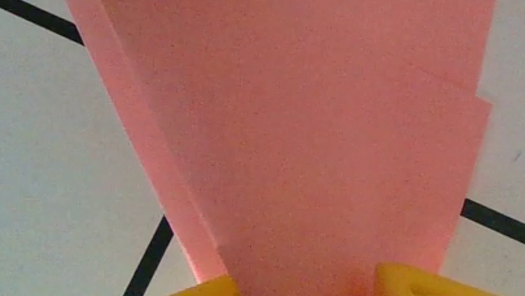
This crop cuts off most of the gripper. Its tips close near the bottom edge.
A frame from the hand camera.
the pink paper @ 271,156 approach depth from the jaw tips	16 mm
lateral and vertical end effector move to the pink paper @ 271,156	Left by 9 mm, up by 19 mm
